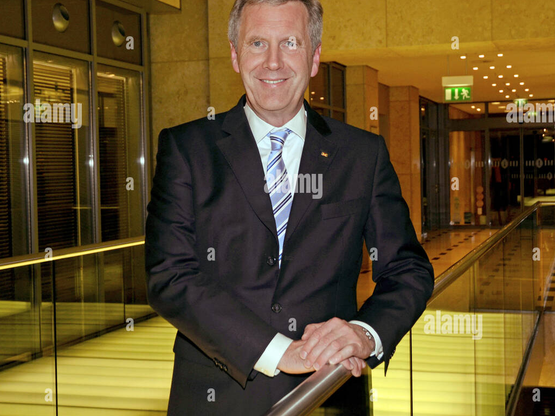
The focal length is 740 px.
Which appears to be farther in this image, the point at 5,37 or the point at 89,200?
the point at 89,200

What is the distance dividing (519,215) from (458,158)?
47.3 ft

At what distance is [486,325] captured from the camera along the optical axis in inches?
180

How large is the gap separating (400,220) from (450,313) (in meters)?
2.01

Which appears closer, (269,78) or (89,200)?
(269,78)

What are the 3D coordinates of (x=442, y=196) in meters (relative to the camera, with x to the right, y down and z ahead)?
(4.60, -0.31, 20.55)

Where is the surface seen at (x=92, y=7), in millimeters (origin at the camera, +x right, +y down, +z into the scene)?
(-1912, -2075, 7700)

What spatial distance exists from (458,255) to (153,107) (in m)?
7.02

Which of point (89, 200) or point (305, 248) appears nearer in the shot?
point (305, 248)

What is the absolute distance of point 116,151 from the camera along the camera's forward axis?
8410 mm

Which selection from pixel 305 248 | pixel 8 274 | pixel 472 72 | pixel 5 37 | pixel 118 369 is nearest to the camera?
pixel 305 248

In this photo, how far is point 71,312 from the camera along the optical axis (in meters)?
4.63

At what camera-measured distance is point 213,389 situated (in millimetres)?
1614

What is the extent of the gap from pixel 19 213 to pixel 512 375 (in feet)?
14.6

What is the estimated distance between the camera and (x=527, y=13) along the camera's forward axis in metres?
8.37

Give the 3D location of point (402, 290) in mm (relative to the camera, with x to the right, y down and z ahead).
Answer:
(272, 180, 1603)

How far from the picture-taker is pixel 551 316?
31.0 ft

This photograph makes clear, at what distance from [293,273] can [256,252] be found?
0.30 ft

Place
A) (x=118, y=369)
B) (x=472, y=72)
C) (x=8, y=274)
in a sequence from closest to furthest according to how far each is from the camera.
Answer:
(x=8, y=274)
(x=118, y=369)
(x=472, y=72)

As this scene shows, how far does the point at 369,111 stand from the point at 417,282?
10.9 metres

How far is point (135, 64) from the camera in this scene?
888 centimetres

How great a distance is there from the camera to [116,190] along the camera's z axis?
840 cm

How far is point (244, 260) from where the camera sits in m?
1.56
